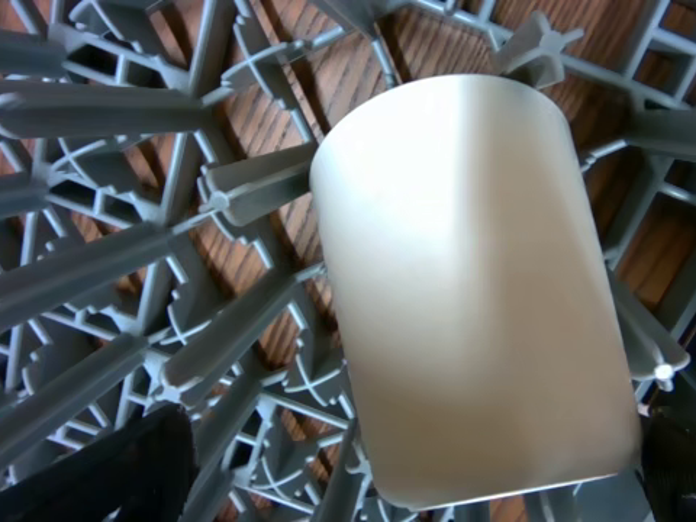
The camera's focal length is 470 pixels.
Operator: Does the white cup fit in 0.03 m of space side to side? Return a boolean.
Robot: false
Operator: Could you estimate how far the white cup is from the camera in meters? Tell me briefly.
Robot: The white cup is at a depth of 0.091 m.
